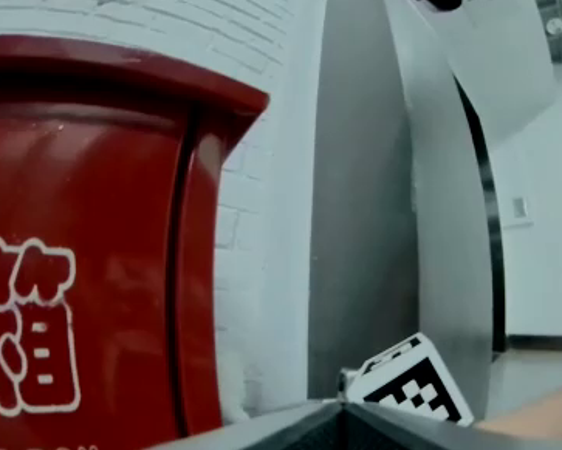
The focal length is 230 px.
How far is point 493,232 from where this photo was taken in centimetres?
193.0

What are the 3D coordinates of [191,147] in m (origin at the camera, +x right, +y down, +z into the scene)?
(-0.048, -0.042, 0.128)

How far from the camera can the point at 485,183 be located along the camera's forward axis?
83.66 inches

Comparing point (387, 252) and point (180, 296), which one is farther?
point (387, 252)

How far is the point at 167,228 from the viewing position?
4.39 inches

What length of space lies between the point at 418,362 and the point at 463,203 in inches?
14.24

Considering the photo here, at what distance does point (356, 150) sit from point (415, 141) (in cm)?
10.0

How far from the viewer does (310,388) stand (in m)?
0.313

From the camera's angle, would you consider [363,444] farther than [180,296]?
No

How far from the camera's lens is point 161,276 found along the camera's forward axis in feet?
0.343

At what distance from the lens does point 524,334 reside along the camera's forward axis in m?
1.319

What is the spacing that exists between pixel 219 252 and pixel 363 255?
0.693 ft

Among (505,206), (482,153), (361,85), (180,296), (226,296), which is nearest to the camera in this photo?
(180,296)

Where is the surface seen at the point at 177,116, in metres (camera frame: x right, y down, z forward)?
(-0.056, -0.060, 0.127)

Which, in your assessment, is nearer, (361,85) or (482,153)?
(361,85)

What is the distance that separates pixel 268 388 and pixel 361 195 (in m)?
0.333

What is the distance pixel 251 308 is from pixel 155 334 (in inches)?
10.49

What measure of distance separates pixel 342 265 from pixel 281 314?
128 mm

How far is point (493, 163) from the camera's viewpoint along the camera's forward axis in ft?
6.950

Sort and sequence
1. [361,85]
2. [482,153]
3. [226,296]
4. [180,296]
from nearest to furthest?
[180,296]
[226,296]
[361,85]
[482,153]

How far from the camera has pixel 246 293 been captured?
355mm

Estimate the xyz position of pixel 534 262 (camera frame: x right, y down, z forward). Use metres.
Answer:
(2.475, 0.190, 1.471)

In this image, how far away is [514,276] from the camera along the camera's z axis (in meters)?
1.613
